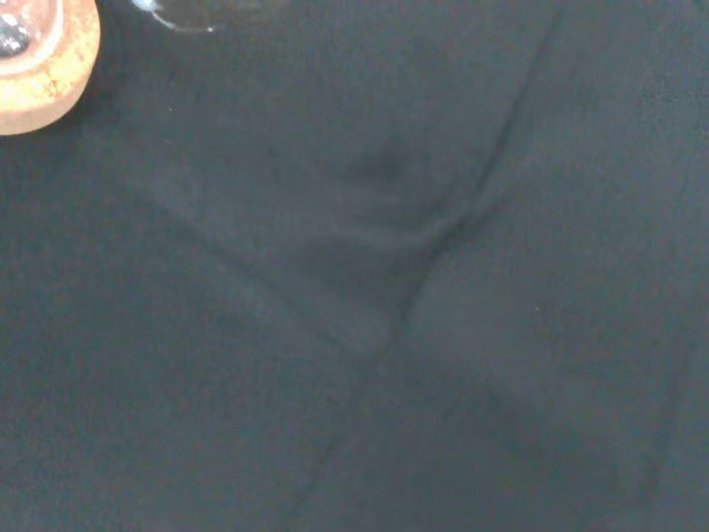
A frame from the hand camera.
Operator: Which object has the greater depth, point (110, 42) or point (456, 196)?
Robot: When point (110, 42) and point (456, 196) are compared by camera distance, the farther is point (456, 196).
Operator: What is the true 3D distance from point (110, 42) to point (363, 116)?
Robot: Taking depth into account, point (110, 42) and point (363, 116) are 132 millimetres apart.
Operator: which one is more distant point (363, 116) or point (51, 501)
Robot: Comparing point (51, 501) and point (363, 116), the more distant object is point (363, 116).
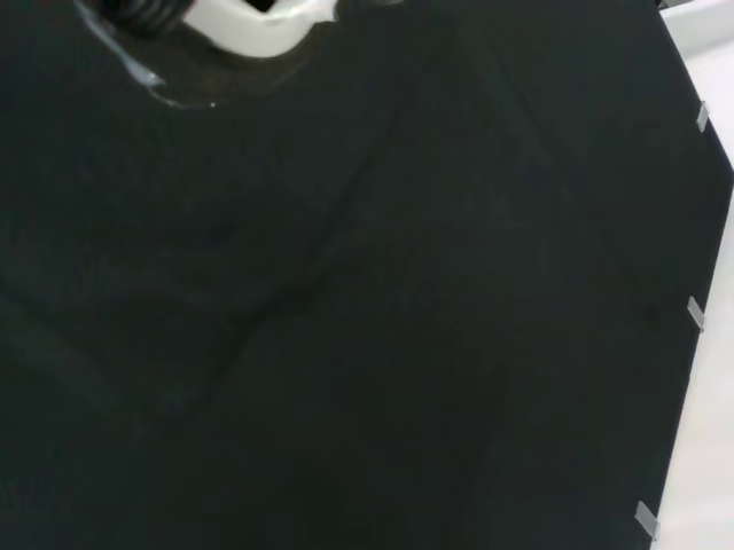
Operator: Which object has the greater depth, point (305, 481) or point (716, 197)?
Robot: When point (305, 481) and point (716, 197) are compared by camera distance, the farther is point (716, 197).
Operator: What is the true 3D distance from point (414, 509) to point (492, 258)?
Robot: Taking depth into account, point (414, 509) and point (492, 258) are 207 millimetres apart.
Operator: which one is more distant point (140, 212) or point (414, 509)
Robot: Comparing point (414, 509) and point (140, 212), the more distant object is point (414, 509).
